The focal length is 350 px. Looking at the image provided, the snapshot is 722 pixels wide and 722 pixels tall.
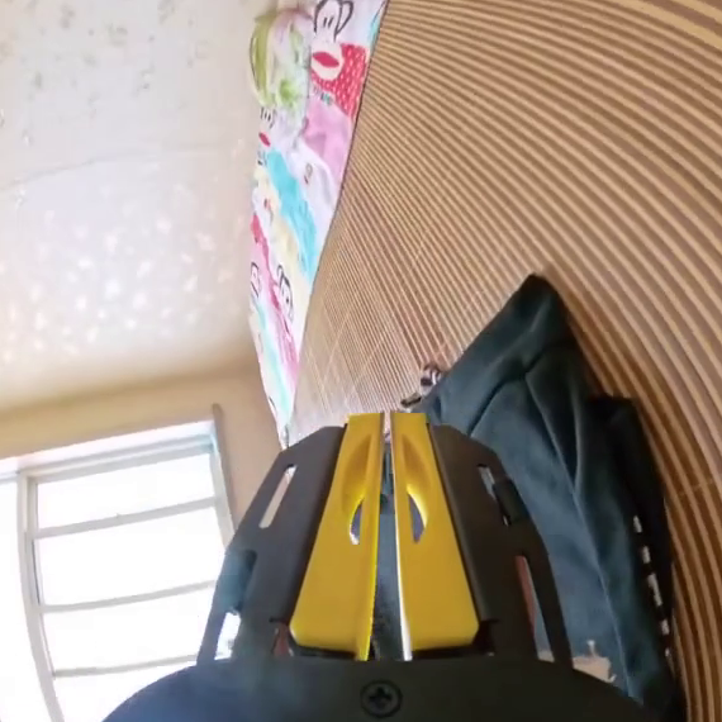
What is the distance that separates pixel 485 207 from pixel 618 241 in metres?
0.109

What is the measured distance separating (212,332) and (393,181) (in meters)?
1.480

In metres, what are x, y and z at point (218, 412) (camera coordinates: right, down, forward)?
(-0.740, 0.245, 1.754)

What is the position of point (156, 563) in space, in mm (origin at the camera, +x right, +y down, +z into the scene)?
(-1091, 993, 1480)

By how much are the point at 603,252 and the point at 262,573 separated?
20.1 centimetres

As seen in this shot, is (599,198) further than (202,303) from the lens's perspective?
No

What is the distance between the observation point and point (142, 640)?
1.261 m

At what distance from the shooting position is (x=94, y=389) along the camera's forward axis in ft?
5.160

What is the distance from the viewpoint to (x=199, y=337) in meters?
1.630

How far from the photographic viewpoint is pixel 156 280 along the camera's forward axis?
1298 millimetres

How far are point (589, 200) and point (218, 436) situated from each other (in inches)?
71.24

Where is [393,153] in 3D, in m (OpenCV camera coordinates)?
(0.031, -0.220, 0.349)

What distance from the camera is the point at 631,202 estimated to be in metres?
0.137

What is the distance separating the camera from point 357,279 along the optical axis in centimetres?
46.8

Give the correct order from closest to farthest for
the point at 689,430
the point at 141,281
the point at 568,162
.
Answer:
the point at 689,430 < the point at 568,162 < the point at 141,281

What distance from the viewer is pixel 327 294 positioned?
589 millimetres

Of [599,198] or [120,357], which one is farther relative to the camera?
[120,357]

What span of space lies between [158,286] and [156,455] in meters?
0.951

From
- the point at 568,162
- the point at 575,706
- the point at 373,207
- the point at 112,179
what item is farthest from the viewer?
the point at 112,179

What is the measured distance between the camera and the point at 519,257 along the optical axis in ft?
0.705

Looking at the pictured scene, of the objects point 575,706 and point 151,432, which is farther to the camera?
point 151,432

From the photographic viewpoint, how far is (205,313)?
153.6cm

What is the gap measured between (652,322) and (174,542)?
6.711 feet
